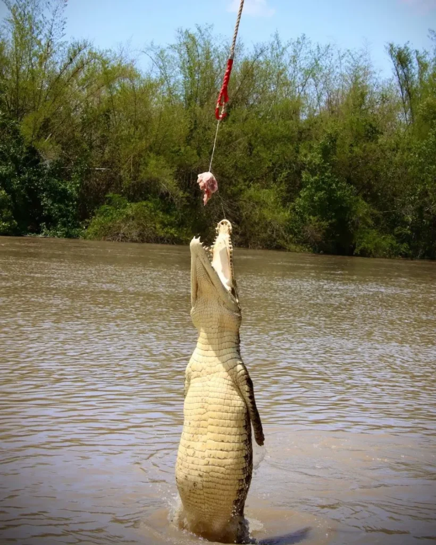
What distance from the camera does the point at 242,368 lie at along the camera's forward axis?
3.90m

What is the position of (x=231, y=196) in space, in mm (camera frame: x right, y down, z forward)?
(673, -3916, 37938)

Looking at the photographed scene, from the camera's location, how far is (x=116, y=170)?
37.2 metres

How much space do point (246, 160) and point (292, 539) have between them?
118ft

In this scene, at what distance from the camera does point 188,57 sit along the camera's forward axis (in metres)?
40.6

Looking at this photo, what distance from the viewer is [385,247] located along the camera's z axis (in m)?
36.9

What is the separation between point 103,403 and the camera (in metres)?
6.21

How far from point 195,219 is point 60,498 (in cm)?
3239

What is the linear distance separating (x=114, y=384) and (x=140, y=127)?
3202cm

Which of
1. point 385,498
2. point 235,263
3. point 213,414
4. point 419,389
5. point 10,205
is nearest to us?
point 213,414

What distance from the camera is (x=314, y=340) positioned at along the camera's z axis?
32.7ft

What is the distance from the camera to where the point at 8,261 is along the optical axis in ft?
60.2

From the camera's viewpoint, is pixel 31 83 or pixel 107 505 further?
pixel 31 83

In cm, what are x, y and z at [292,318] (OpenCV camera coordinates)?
(121, 75, 1192)

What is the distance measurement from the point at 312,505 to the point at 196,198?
110 ft

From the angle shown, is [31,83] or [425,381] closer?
[425,381]

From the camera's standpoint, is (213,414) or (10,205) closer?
(213,414)

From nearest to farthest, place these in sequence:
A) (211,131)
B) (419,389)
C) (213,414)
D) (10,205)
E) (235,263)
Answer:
(213,414)
(419,389)
(235,263)
(10,205)
(211,131)

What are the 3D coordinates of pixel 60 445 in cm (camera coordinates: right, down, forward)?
(-111, 121, 516)

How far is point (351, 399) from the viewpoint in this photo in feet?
22.7

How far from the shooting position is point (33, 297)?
12180 mm

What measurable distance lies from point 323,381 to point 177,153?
102ft

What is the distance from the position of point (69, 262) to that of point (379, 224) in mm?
22786
